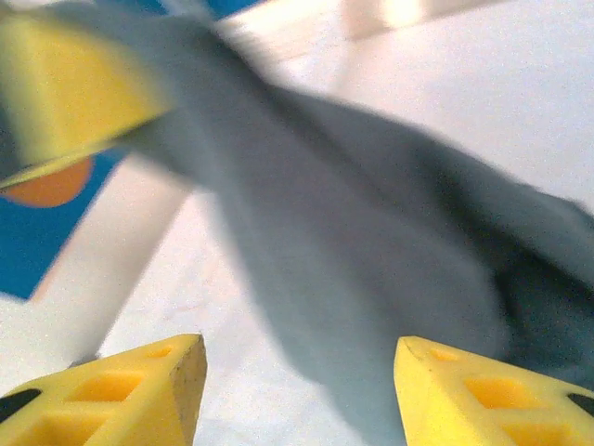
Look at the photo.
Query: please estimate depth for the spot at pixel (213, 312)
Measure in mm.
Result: ~521 mm
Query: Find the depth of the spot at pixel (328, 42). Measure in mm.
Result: ~666 mm
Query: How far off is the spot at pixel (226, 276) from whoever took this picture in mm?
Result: ~545 mm
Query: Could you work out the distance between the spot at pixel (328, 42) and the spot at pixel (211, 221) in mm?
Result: ~390 mm
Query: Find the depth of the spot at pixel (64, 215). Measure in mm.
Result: ~635 mm
